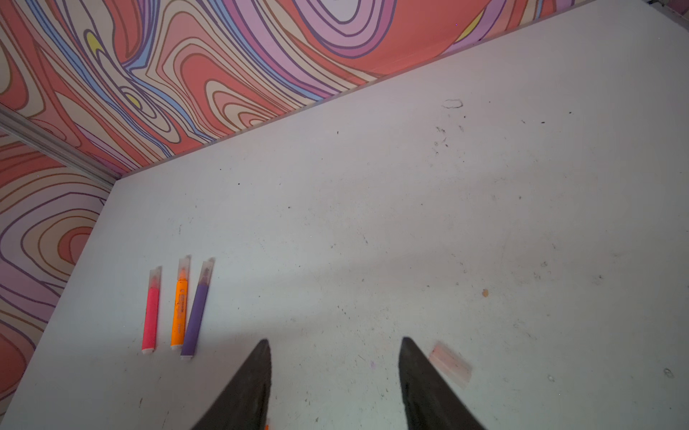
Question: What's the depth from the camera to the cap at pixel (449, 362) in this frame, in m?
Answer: around 0.24 m

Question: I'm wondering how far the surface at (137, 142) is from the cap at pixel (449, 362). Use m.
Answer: around 0.78 m

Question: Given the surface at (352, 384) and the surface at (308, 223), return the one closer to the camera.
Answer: the surface at (352, 384)

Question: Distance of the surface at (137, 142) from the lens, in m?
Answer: around 0.61 m

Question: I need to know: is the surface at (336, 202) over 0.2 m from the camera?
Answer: yes

